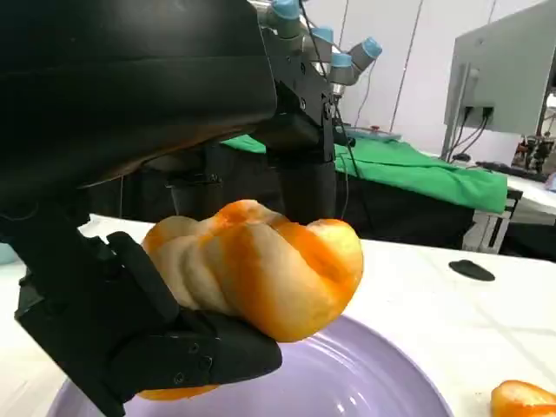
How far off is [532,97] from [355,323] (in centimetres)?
106.2

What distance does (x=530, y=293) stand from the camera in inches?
17.32

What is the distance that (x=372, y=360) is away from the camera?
0.765 ft

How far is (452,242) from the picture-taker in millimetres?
752

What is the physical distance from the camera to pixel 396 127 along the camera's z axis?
6.560 ft

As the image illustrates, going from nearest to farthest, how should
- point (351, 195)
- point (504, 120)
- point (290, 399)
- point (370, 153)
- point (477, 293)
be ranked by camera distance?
1. point (290, 399)
2. point (477, 293)
3. point (351, 195)
4. point (370, 153)
5. point (504, 120)

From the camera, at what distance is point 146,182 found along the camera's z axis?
0.636 m

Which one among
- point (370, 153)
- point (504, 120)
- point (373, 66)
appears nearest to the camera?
point (370, 153)

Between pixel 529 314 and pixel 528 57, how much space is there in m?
0.934

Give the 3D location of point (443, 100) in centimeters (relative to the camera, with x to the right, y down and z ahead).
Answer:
(91.8, -62.9, 194.2)

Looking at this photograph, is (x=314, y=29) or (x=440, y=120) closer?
(x=314, y=29)

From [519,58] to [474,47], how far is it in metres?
0.243

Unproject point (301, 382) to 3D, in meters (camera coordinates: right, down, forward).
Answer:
(0.012, 0.114, 0.223)

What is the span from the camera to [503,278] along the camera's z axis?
47.6 centimetres

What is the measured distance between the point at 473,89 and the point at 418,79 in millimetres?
760

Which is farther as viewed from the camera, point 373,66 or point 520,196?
point 373,66

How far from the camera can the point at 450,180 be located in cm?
71.1

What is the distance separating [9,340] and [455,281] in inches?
18.09

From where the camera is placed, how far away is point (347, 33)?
188.0 centimetres

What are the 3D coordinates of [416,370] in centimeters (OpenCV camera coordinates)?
(8.4, 10.1, 21.2)

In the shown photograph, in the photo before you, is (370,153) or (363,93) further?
(363,93)

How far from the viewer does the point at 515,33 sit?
1028 millimetres

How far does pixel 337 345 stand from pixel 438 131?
6.654 feet
